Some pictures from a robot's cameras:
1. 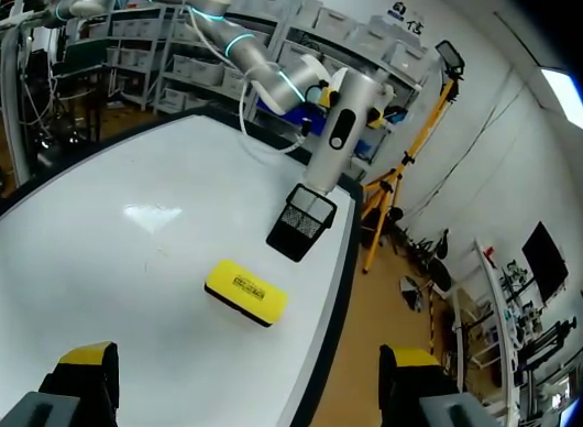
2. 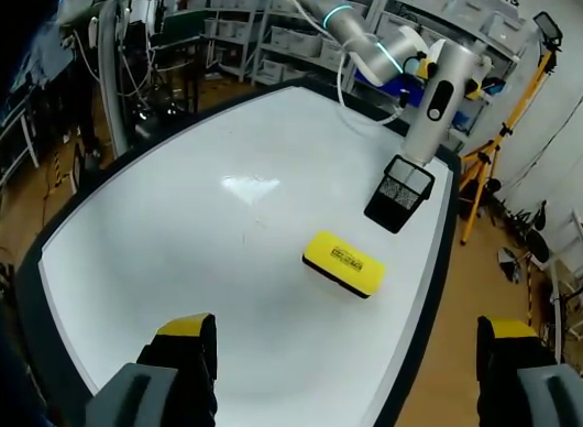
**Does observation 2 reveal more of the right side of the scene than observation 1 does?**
no

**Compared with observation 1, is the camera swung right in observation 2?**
no

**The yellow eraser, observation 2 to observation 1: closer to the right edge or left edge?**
left edge

